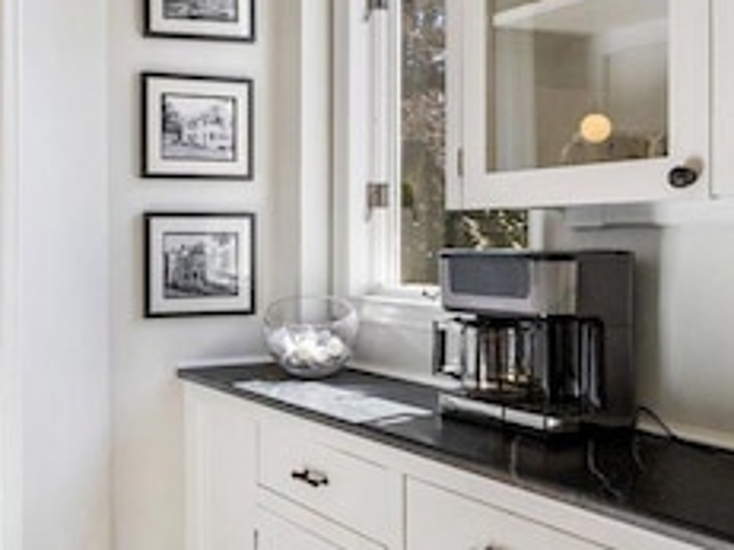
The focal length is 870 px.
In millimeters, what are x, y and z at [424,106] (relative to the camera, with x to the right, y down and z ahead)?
(132, -480, 2561)

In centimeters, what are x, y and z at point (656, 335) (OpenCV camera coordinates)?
(52, 11, 191)

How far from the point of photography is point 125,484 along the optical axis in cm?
245

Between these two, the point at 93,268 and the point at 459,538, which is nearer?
the point at 459,538

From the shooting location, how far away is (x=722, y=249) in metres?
1.79

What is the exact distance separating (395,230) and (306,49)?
0.60 m

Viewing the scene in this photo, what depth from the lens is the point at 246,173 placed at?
2641 mm

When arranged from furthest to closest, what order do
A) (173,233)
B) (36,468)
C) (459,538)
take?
(173,233), (36,468), (459,538)

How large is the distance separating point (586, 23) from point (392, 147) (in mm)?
945

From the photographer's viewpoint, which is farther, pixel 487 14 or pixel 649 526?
pixel 487 14

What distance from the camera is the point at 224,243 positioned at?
2.60 m

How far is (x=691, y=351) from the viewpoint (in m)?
1.85

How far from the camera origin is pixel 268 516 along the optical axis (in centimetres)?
216

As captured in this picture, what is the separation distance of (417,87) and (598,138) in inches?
37.9

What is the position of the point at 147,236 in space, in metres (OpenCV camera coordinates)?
(-0.64, -0.11, 2.44)

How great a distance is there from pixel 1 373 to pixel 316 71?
131cm

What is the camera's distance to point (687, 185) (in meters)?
1.52

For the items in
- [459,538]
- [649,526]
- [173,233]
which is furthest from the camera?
[173,233]

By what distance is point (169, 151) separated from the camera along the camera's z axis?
2.48m

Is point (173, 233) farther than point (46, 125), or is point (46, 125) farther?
point (173, 233)

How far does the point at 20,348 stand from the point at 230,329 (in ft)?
2.55

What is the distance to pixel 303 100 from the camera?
2624 mm

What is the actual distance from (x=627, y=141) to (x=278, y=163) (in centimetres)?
127
